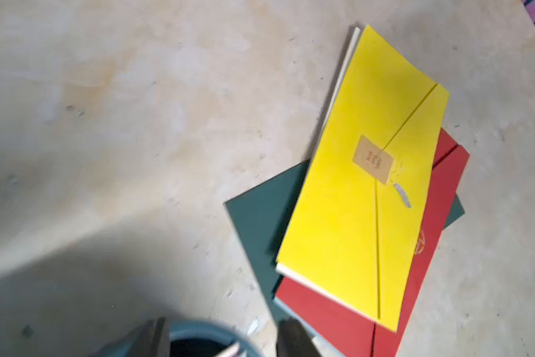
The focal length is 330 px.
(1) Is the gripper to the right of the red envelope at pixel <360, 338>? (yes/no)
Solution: no
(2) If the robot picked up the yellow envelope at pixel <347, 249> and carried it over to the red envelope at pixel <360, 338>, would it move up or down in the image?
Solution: down
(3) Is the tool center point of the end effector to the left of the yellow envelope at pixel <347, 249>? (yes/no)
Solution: yes
